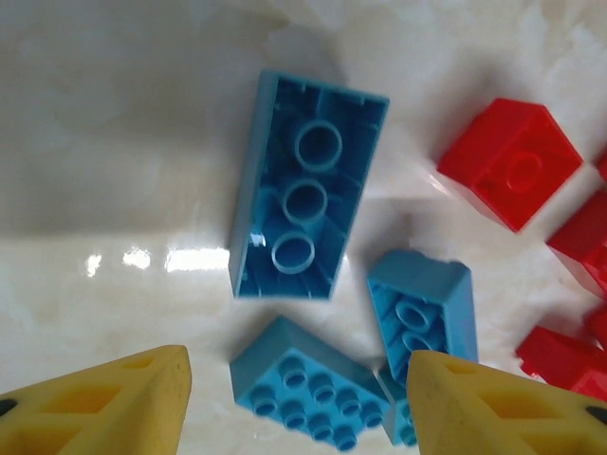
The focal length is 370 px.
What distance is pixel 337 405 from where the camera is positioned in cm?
15.0

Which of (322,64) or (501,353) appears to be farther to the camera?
(501,353)

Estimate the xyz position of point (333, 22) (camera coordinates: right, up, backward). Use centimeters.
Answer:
(1.0, 6.0, -10.7)

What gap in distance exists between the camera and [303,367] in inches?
5.28

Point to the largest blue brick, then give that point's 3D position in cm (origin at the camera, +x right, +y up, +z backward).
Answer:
[305,225], at (0.3, 0.2, -11.7)

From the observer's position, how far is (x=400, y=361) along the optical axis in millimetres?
164

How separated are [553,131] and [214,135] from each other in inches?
4.12

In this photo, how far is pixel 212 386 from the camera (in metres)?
0.155

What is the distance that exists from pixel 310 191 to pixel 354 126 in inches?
0.86

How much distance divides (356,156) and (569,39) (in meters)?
0.093

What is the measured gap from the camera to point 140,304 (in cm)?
13.1

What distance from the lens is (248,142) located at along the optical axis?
0.116 metres

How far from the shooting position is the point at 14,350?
0.126 m

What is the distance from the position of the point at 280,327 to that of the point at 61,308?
0.249 feet

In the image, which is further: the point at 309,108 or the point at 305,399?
the point at 305,399

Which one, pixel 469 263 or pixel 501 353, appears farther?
pixel 501 353

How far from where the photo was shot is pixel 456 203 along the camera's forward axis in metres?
0.147

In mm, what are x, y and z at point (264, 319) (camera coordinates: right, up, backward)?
(-13, -35, -147)
